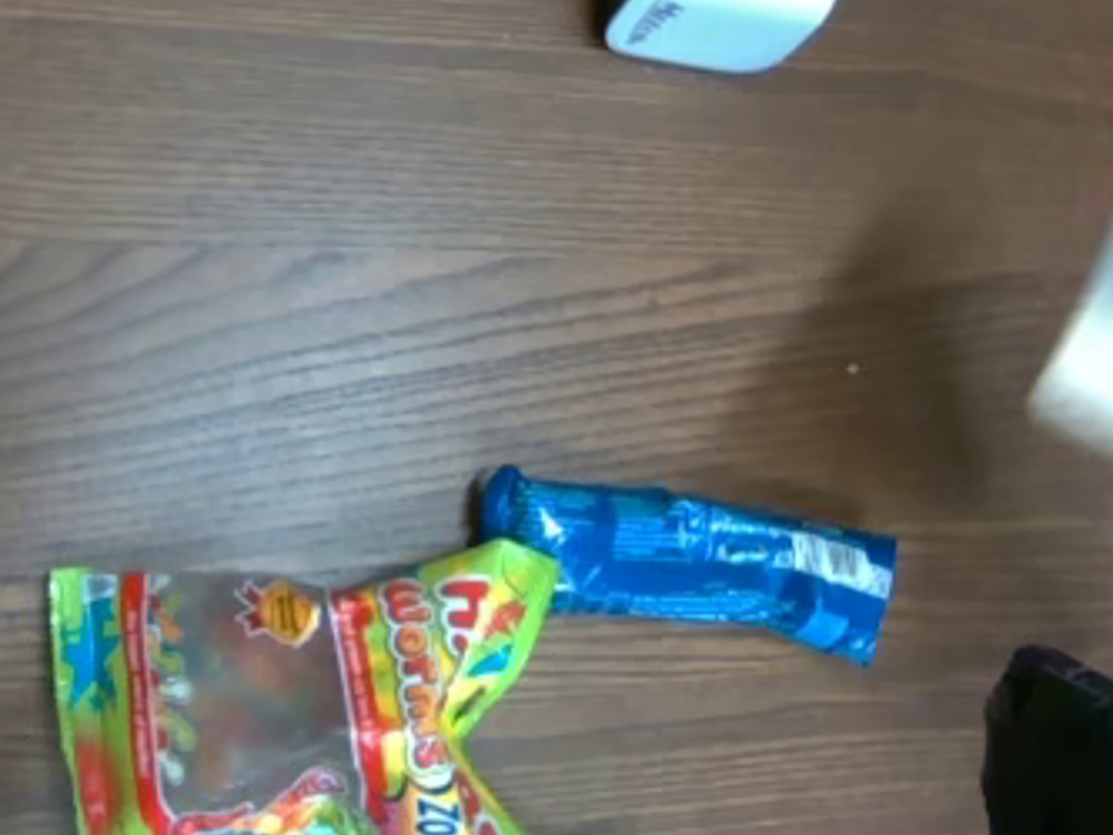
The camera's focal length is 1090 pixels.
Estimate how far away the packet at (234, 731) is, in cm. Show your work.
True size: about 14.3 cm
Opposite edges: (61, 731), (469, 731)
Size in pixels = 469 - 61 = 408 px
Distance = focal length * true size / size in pixels = 1090 * 14.3 / 408 = 38.2 cm
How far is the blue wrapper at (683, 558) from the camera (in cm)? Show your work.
True size: about 4.8 cm
Opposite edges: (673, 620), (694, 499)
Size in pixels = sqrt((694 - 673)^2 + (620 - 499)^2) = 123 px
Distance = focal length * true size / size in pixels = 1090 * 4.8 / 123 = 42.5 cm
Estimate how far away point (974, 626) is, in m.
0.491
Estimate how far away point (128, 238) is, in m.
0.417
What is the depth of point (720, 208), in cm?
49.3
